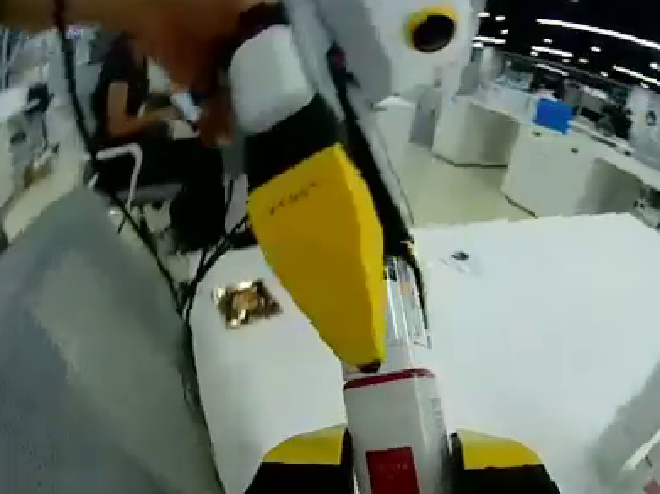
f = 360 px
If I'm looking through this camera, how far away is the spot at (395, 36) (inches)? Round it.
approximately 5 inches
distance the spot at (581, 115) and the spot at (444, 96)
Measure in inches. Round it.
approximately 101 inches
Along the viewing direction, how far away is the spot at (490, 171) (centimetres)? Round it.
approximately 358 centimetres
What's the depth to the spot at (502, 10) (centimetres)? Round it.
approximately 423 centimetres
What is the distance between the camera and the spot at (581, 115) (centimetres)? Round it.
approximately 414 centimetres
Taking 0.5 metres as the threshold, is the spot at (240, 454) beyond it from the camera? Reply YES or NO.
NO
